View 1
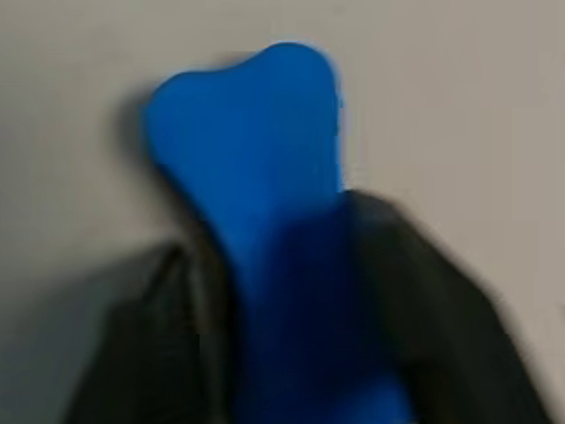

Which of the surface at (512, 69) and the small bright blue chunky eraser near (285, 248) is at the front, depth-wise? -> Closer: the small bright blue chunky eraser near (285, 248)
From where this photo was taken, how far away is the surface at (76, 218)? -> The depth is 0.152 metres.
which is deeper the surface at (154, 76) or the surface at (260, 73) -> I'd go with the surface at (154, 76).
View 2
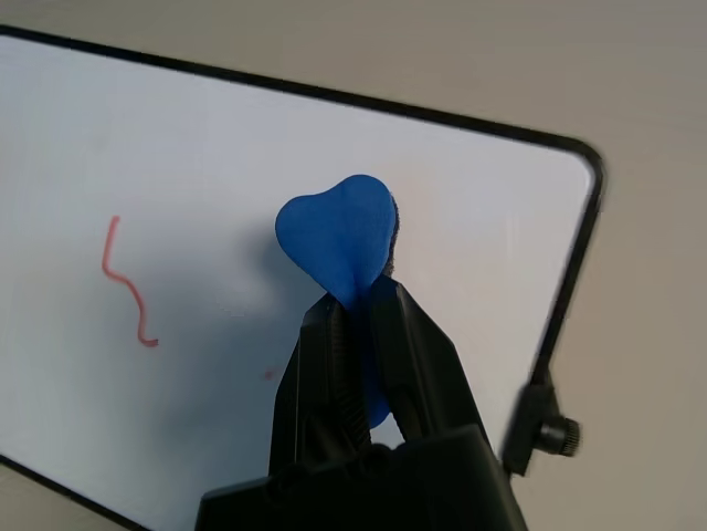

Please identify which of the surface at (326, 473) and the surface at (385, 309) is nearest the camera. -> The closer one is the surface at (326, 473).
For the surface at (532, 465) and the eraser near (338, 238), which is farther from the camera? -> I'd go with the surface at (532, 465).
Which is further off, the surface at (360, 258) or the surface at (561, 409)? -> That's the surface at (561, 409).
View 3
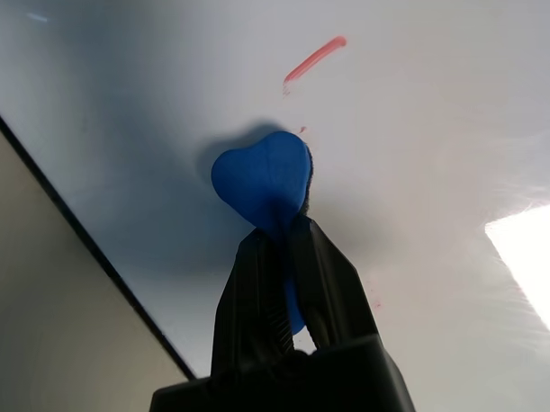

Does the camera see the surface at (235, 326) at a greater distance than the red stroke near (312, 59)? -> No.
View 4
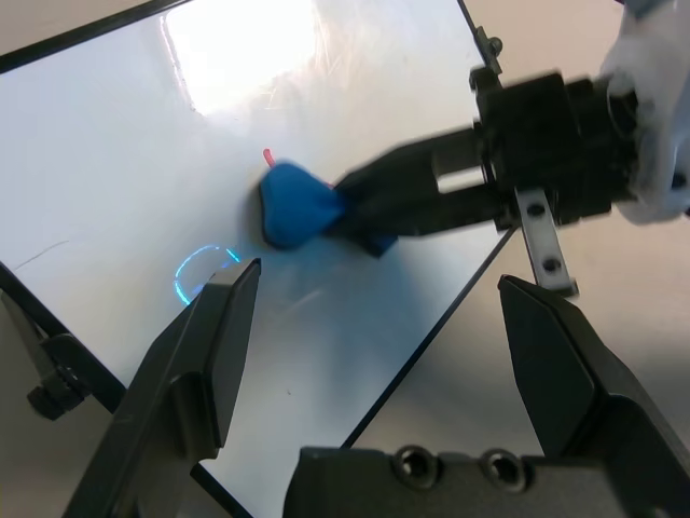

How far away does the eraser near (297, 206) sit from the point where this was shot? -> That's 0.197 metres.
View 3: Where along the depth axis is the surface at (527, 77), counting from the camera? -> About 0.123 metres from the camera.
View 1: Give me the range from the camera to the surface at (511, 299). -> Roughly 0.158 metres from the viewpoint.
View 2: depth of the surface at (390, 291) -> Around 0.116 metres.
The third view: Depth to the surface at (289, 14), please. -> It's 0.128 metres away.
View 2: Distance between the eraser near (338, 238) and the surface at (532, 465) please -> Close to 0.124 metres.
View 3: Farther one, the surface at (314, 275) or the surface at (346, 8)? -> Farther: the surface at (346, 8)
